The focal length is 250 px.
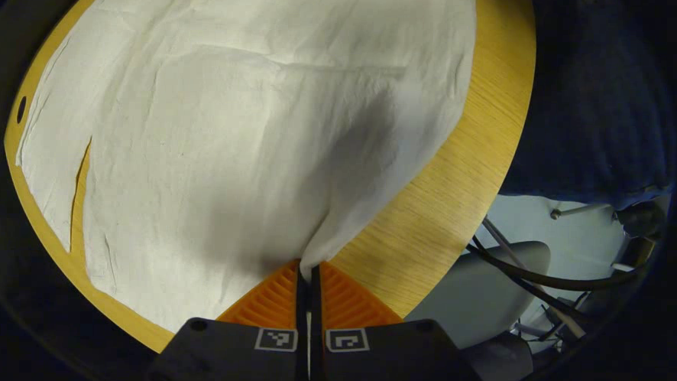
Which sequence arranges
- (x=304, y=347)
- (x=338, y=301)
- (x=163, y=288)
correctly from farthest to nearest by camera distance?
(x=163, y=288)
(x=338, y=301)
(x=304, y=347)

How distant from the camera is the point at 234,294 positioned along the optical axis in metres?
0.14

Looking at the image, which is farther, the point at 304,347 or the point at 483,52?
the point at 483,52

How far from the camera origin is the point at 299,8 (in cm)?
10.9

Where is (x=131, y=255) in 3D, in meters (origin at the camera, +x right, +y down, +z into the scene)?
(-0.157, 0.066, 0.134)

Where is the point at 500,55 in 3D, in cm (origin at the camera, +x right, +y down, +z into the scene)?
(11.0, -9.2, 10.9)

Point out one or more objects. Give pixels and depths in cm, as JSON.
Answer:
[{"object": "wooden table", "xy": [481, 135], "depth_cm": 12.0}]

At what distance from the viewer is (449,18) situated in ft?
0.35

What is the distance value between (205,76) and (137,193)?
0.10 meters

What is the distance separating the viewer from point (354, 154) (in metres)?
0.12

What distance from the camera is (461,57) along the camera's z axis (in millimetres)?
112

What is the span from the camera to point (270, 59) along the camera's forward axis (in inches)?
4.52

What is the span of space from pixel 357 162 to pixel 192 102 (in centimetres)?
10.7

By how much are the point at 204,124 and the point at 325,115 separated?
0.233 feet

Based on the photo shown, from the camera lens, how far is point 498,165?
12.2cm

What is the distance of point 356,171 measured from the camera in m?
0.13

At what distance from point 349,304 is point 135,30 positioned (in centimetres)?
27.0

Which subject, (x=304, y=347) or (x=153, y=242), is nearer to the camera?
(x=304, y=347)
